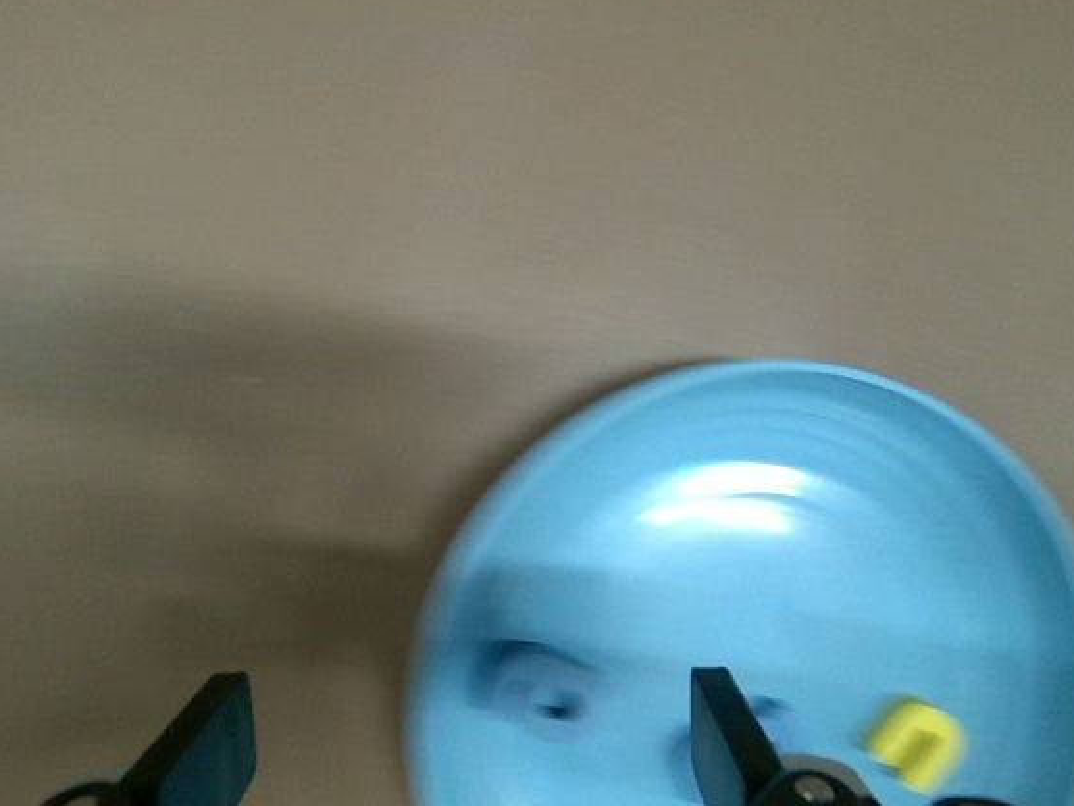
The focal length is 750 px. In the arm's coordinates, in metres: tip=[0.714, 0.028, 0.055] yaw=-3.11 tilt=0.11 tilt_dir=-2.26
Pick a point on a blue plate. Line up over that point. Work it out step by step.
Blue plate: at (801, 526)
Where the gripper would land: (471, 623)
Offset right in the picture ≈ 0.099 m
Offset up in the picture ≈ 0.021 m
Picture right, in the arm's axes = (cos(yaw), sin(yaw)) = (cos(-3.11), sin(-3.11)) = (-1.000, -0.032)
Picture up, in the arm's axes = (-sin(yaw), cos(yaw)) = (0.032, -1.000)
Move = offset right * picture right + offset up * picture up = 0.099 * (-1.000, -0.032) + 0.021 * (0.032, -1.000) = (-0.098, -0.024) m
Target = tip + move = (0.714, 0.028) + (-0.098, -0.024) = (0.616, 0.004) m
Distance to move = sqrt((-0.098)^2 + (-0.024)^2) = 0.101 m
Already lined up (within 0.02 m)? 0.101 >= 0.02, so no
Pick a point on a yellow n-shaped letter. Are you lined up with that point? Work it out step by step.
Yellow n-shaped letter: at (917, 741)
Where the gripper would land: (471, 623)
Offset right in the picture ≈ 0.135 m
Offset up in the picture ≈ -0.045 m
Picture right, in the arm's axes = (cos(yaw), sin(yaw)) = (cos(-3.11), sin(-3.11)) = (-1.000, -0.032)
Picture up, in the arm's axes = (-sin(yaw), cos(yaw)) = (0.032, -1.000)
Move = offset right * picture right + offset up * picture up = 0.135 * (-1.000, -0.032) + (-0.045) * (0.032, -1.000) = (-0.136, 0.041) m
Target = tip + move = (0.714, 0.028) + (-0.136, 0.041) = (0.578, 0.069) m
Distance to move = sqrt((-0.136)^2 + 0.041^2) = 0.142 m
Lined up (within 0.02 m)? 0.142 >= 0.02, so no
